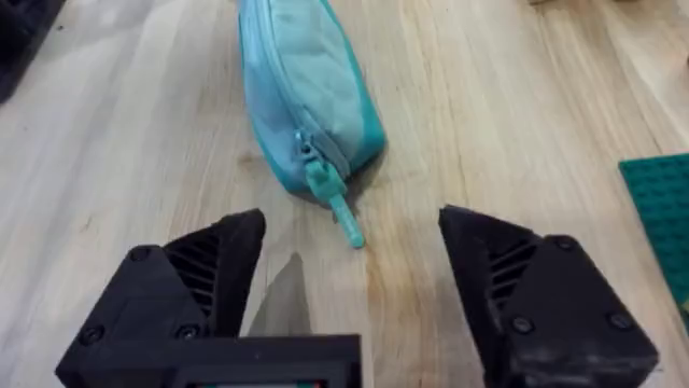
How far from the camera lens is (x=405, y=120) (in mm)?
272

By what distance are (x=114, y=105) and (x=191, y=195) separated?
0.159 m

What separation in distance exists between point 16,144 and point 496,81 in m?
0.435

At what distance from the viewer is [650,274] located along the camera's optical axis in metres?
0.186

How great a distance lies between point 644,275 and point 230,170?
10.04 inches

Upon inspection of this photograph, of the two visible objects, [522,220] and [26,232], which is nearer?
[522,220]

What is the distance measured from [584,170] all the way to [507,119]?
0.055 metres

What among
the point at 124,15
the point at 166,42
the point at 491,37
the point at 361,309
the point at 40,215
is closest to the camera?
the point at 361,309

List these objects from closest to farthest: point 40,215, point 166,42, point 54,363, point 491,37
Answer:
point 54,363
point 491,37
point 40,215
point 166,42

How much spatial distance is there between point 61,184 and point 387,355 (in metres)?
0.305

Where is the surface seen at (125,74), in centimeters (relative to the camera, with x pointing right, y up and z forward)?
(-22.4, 11.4, 39.4)

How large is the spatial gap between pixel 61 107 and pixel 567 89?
1.476ft

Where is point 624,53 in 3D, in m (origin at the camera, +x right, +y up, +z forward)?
(0.178, 0.087, 0.254)

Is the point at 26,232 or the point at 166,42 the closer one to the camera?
the point at 26,232

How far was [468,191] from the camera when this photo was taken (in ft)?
0.761

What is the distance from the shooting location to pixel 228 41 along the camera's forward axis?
37.7 cm

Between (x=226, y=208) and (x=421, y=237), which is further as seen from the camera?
(x=226, y=208)

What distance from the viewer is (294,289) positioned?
0.749ft

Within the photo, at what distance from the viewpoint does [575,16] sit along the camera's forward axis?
0.923 ft

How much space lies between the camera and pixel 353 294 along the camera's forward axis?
0.217 meters

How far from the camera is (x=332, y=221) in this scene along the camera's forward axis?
245 millimetres

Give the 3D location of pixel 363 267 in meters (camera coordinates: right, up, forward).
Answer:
(0.008, -0.045, 0.224)

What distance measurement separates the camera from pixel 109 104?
0.374m
